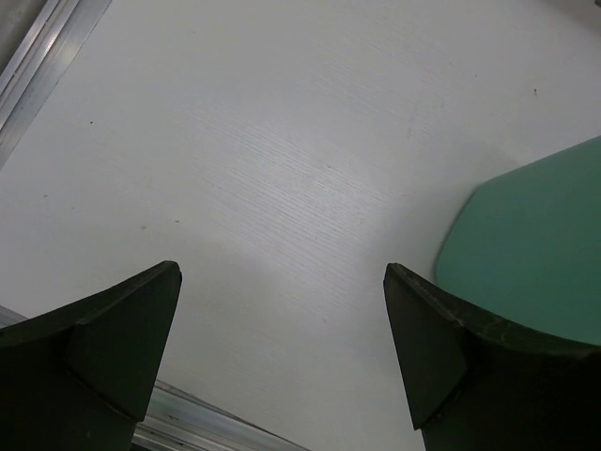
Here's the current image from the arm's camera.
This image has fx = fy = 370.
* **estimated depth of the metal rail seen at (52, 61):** 40cm
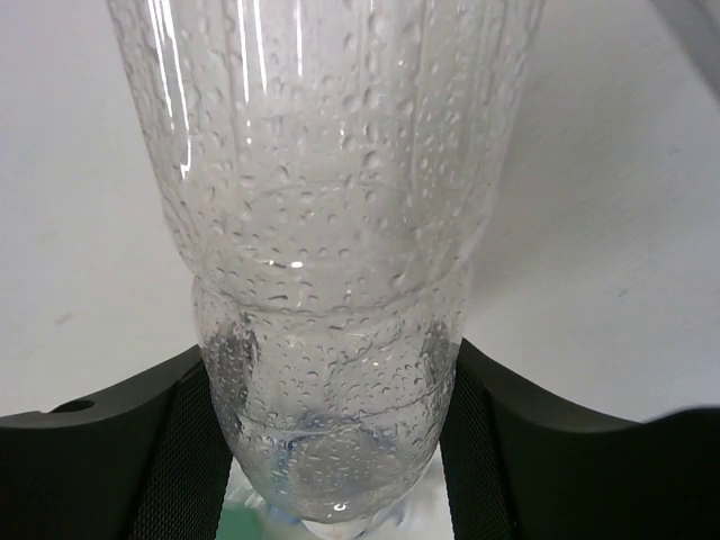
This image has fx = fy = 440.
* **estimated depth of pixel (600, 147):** 21cm
